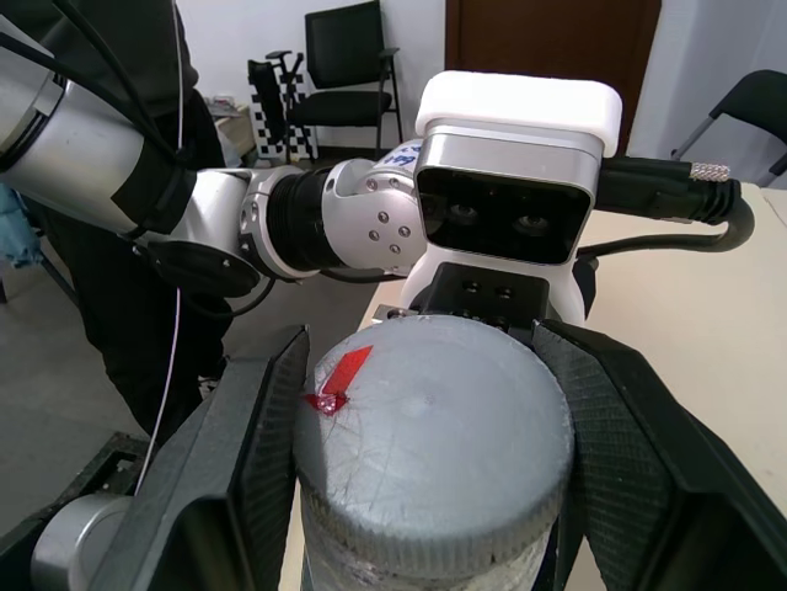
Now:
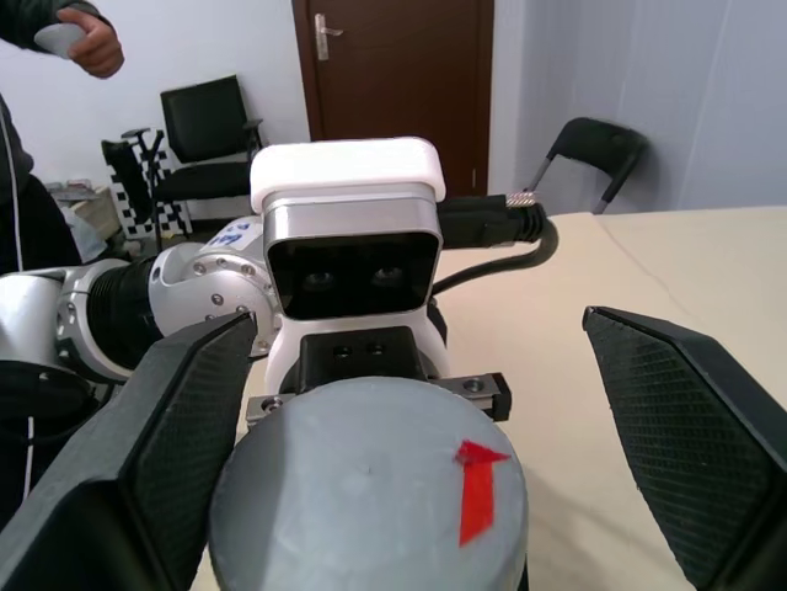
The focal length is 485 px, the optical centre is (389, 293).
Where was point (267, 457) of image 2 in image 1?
moved
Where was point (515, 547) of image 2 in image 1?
moved
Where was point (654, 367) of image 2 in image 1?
on the gripper
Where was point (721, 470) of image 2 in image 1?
on the gripper
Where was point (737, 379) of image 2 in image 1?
on the gripper
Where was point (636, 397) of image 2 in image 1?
on the gripper
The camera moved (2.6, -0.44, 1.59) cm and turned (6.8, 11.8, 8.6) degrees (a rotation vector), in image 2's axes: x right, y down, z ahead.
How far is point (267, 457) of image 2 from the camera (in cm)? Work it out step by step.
In image 1: it moved, so can't triangulate
Estimated depth ≈ 7.8 cm
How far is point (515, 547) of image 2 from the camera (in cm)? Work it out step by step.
In image 1: it moved, so can't triangulate
Estimated depth ≈ 6.8 cm
